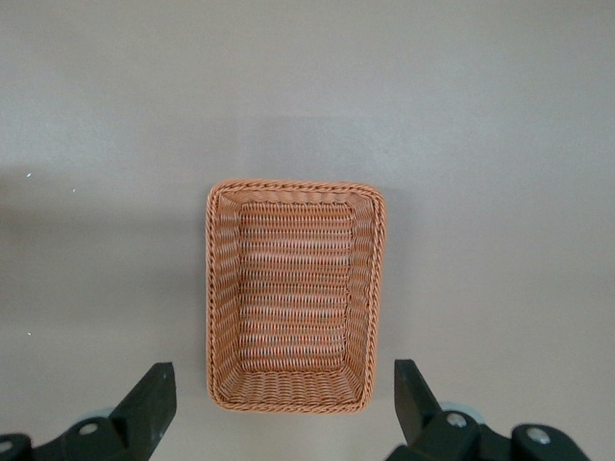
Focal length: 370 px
Is the separation between the surface at (381, 403) and the camera under 1000 mm? yes
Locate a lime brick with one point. not visible
Where in the image can you see the basket? (293, 289)
